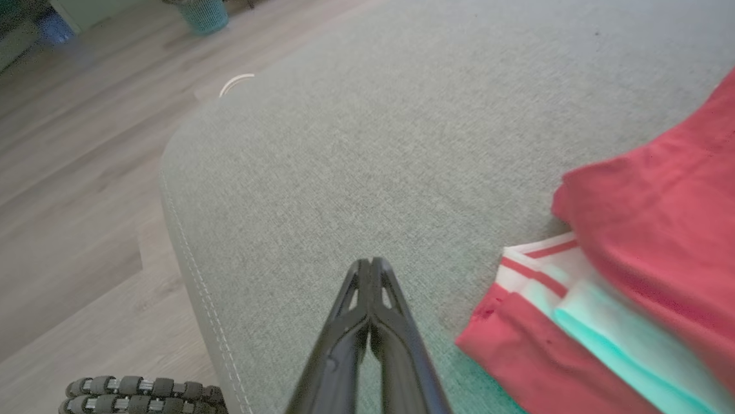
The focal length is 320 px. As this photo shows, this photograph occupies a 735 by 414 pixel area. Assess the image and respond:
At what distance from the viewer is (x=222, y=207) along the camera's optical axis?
0.216 metres

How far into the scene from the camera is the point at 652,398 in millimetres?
103

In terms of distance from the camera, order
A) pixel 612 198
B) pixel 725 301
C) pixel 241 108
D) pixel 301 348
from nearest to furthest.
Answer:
pixel 725 301 < pixel 612 198 < pixel 301 348 < pixel 241 108

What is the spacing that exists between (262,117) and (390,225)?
0.156 meters

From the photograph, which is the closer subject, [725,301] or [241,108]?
[725,301]

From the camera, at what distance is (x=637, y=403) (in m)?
0.104

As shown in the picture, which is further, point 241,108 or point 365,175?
point 241,108

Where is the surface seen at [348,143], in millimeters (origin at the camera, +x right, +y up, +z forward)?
(-13, 44, 222)

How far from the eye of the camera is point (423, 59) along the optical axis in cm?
27.3

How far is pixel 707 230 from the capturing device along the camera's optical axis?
0.113 metres

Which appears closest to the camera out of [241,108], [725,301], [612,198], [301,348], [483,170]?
[725,301]

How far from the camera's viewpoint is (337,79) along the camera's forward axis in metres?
0.276

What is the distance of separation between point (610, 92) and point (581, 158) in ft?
0.234

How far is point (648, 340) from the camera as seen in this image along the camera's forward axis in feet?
0.359

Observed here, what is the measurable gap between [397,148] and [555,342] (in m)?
0.136

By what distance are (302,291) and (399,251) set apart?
5.5 cm

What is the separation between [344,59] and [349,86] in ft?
0.158

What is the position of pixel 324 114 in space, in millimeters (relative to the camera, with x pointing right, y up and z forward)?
(-32, 71, 248)

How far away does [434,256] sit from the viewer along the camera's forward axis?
6.27 inches

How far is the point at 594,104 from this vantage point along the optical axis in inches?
8.03

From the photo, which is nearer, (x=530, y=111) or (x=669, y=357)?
(x=669, y=357)

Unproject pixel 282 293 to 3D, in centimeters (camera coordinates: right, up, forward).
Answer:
(-4.5, -4.7, 17.1)

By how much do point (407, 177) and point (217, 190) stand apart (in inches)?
5.31
